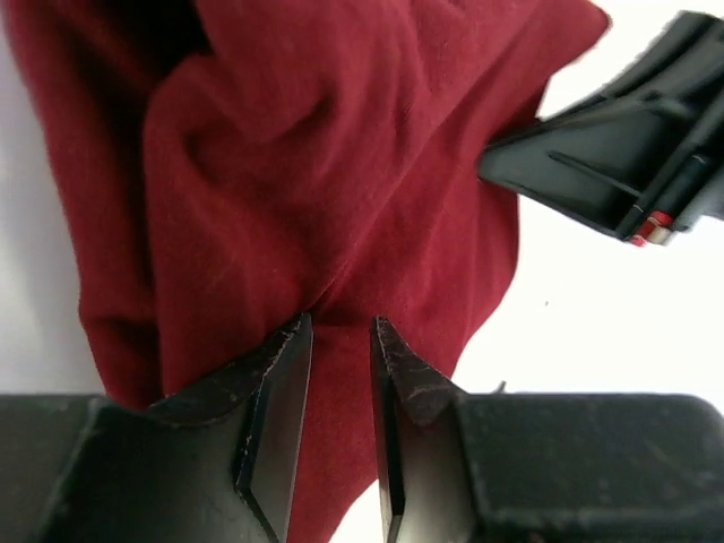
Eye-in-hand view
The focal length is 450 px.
Which one is deeper in the image, the maroon shirt at (339, 169) or pixel (622, 274)? Answer in a sentence.
=> It's pixel (622, 274).
How far does the camera sit from pixel (445, 360)? I need it in inches. Roughly is fine. Answer in a sentence.
=> It's 8 inches away.
I'd like to know the distance between pixel (622, 274) and the maroon shirt at (339, 169). I need it in inches. Roughly is fine. Tell me briefly.
=> ~27 inches
Tell me the distance between pixel (180, 89) and pixel (41, 309). I need it in inches. Roughly is fine. Tell me briefly.
=> Roughly 2 inches.
Given pixel (270, 250) and pixel (180, 89), return the one closer to the camera. Answer in a sentence.
=> That would be pixel (180, 89).
